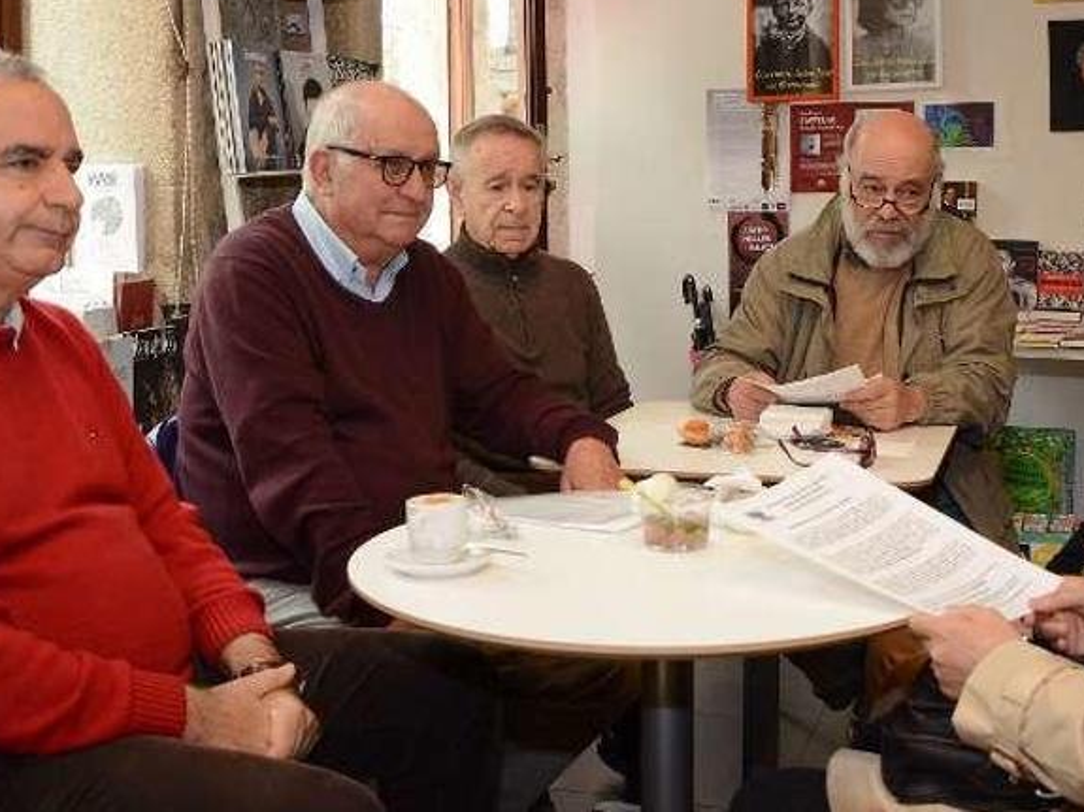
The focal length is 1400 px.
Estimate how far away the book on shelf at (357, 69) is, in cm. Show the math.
Edges: (328, 72), (381, 65)
Actual size: about 13.2 cm
Size in the image = sqrt((381 - 328)^2 + (72 - 65)^2) = 53 px
Distance from the camera = focal length * actual size / size in the image = 1400 * 13.2 / 53 = 348.7 cm
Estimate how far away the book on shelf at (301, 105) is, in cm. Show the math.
Edges: (289, 49), (298, 167)
Actual size: about 26.9 cm
Size in the image = sqrt((298 - 289)^2 + (167 - 49)^2) = 118 px
Distance from the camera = focal length * actual size / size in the image = 1400 * 26.9 / 118 = 319.2 cm
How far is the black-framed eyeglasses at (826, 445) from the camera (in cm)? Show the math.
Edges: (777, 445), (876, 447)
Actual size: about 18.8 cm
Size in the image = sqrt((876 - 777)^2 + (447 - 445)^2) = 99 px
Distance from the camera = focal length * actual size / size in the image = 1400 * 18.8 / 99 = 265.9 cm
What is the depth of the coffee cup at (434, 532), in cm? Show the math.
Edges: (437, 493), (437, 563)
Actual size: about 9.0 cm
Size in the image = 563 - 493 = 70 px
Distance from the camera = focal length * actual size / size in the image = 1400 * 9.0 / 70 = 180.0 cm
